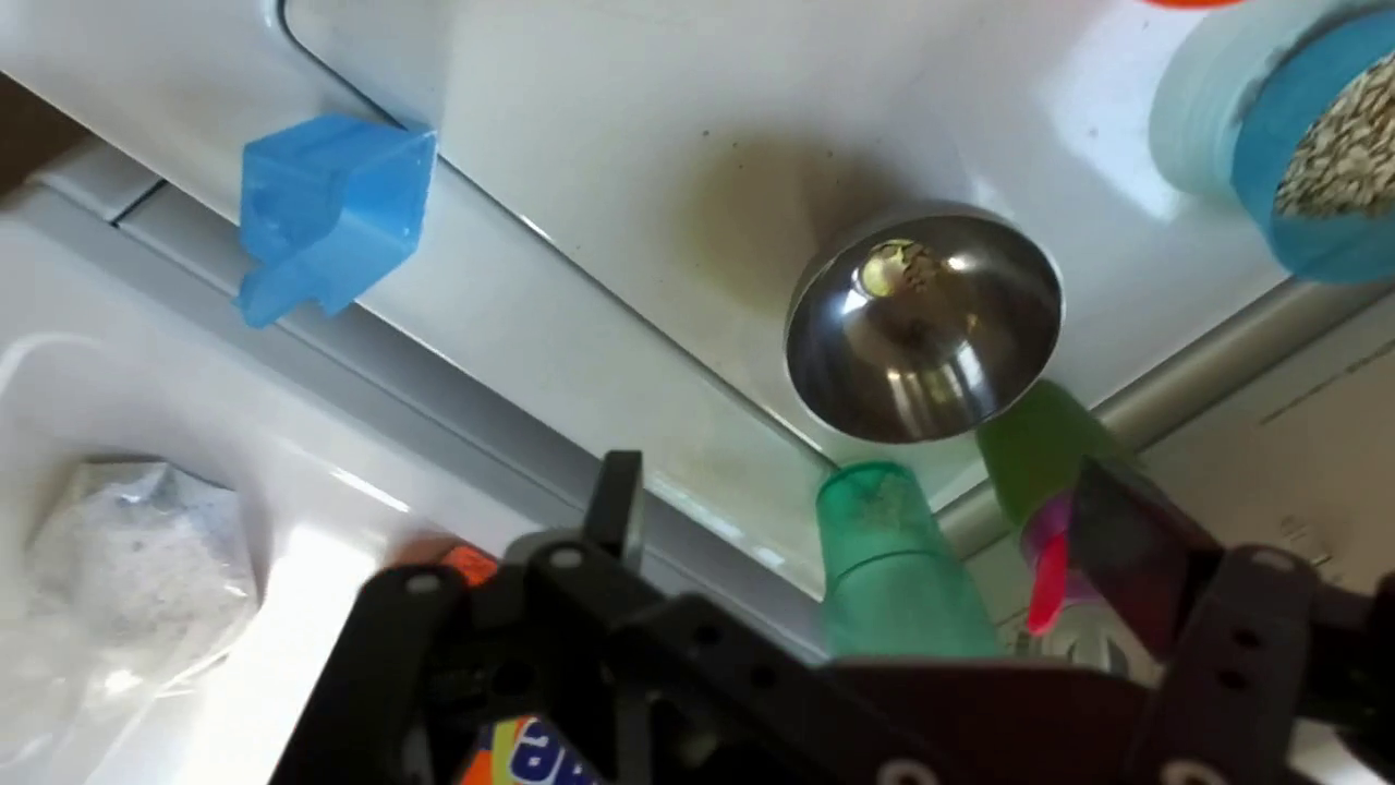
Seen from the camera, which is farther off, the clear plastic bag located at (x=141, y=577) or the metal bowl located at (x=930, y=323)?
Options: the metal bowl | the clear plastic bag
the clear plastic bag
